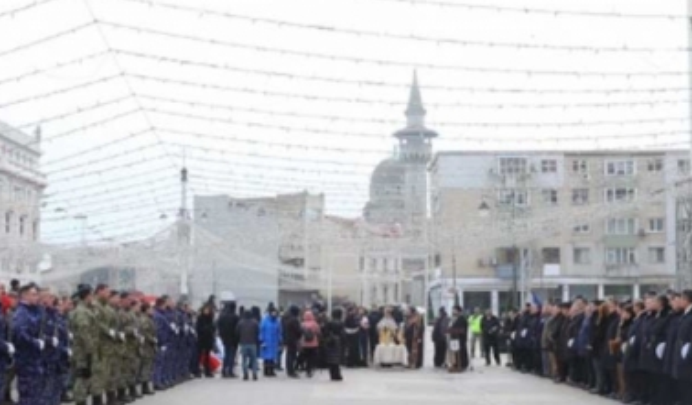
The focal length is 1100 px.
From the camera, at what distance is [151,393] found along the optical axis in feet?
65.5

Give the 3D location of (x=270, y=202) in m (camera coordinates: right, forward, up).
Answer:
(-2.61, 37.75, -0.01)

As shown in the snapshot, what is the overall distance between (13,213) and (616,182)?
29272 mm

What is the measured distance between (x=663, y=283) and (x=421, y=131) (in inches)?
1816

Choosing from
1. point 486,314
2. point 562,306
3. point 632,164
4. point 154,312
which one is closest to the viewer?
point 154,312

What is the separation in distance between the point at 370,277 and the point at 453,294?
6.24m

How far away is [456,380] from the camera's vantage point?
2527 centimetres

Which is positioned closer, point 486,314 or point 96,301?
point 96,301

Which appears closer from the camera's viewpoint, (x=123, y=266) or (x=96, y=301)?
(x=96, y=301)

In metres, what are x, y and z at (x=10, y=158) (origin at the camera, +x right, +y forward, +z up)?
(-13.88, 45.01, 1.82)

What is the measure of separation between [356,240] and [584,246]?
140 ft

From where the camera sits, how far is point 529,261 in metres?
63.4

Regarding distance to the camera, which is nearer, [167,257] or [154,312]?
[154,312]

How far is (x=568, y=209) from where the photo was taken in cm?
2671

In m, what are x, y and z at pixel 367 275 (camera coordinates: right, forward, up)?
(0.88, 46.74, -3.11)

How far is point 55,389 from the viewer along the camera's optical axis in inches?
543

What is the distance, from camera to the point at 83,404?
50.5 ft

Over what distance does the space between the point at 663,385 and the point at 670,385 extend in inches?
13.0

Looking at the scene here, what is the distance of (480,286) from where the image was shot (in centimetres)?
6899

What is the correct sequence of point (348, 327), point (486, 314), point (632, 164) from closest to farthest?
point (348, 327) < point (486, 314) < point (632, 164)

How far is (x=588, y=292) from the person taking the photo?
71.0 metres

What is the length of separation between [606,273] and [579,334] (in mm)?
48603

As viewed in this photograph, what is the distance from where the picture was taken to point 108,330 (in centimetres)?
1573
